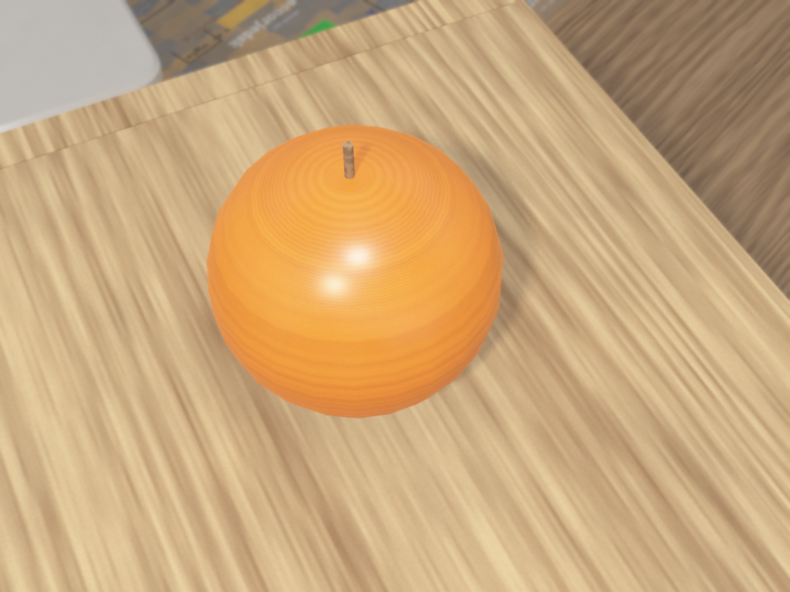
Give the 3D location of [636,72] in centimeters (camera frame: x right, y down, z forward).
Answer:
(15.0, -13.8, 76.8)

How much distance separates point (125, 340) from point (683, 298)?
0.531 feet

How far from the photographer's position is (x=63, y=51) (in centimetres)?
136.5

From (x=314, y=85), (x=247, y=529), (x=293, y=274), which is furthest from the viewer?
(x=314, y=85)

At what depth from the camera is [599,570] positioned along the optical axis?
0.308 meters

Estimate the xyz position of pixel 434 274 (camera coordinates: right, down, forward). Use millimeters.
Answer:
(9, -5, 292)

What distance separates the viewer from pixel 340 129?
0.314m

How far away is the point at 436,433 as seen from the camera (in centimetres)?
33.4

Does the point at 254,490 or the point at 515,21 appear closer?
the point at 254,490

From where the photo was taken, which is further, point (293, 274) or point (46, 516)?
point (46, 516)

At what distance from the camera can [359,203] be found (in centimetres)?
29.2

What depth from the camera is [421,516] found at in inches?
12.52

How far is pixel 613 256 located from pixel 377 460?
0.327 feet

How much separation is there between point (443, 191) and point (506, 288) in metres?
0.072

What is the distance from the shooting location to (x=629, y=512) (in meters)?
0.318

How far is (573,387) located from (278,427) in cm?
8.2

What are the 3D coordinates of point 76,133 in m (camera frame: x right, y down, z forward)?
(-0.105, -0.054, 0.409)

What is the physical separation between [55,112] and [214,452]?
1051mm

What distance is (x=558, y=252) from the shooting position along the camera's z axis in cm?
37.4

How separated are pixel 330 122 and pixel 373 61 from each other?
0.034 m

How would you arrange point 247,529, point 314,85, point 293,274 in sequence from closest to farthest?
point 293,274 < point 247,529 < point 314,85

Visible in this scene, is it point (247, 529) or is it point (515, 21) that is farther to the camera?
point (515, 21)

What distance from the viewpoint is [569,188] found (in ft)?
1.281
